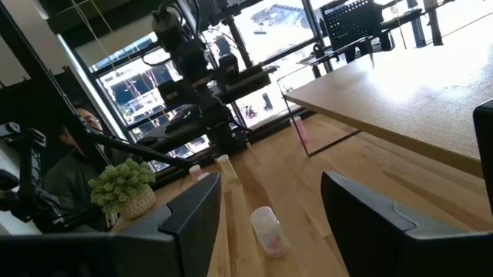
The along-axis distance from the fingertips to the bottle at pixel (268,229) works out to 0.16 metres.
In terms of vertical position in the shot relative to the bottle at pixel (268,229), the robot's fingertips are further up.
